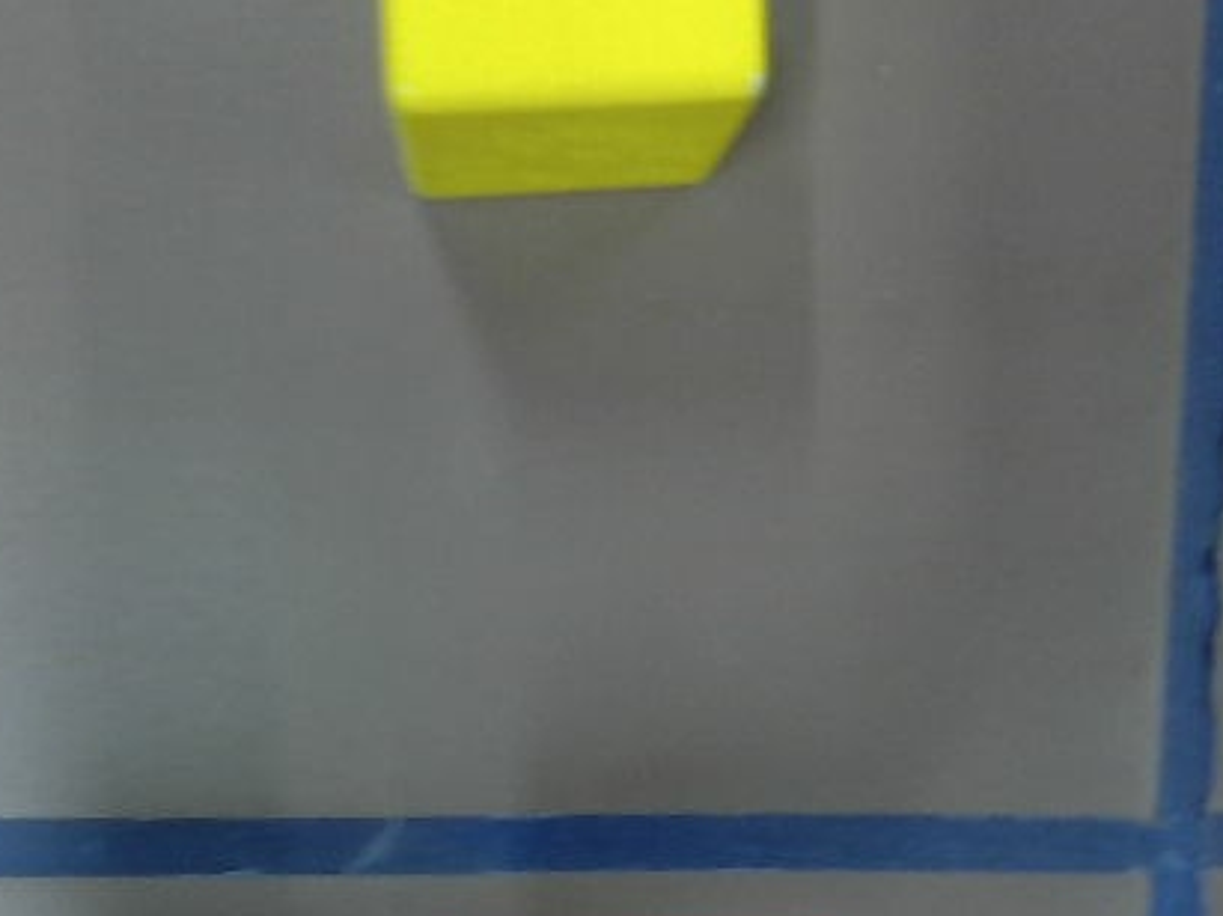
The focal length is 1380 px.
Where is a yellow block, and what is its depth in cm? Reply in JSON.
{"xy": [543, 66], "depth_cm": 17.8}
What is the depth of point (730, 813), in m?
0.237
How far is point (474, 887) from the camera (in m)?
0.237
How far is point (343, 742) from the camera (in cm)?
23.4
